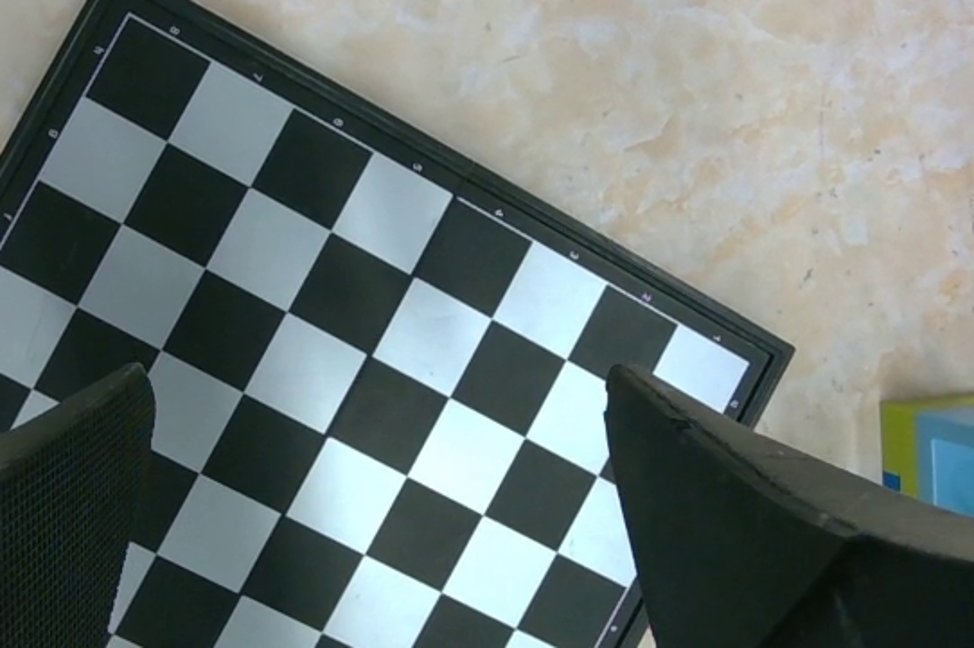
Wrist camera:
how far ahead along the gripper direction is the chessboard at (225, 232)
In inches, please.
5.0 in
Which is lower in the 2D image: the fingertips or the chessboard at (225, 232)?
the fingertips
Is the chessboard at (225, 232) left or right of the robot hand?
left
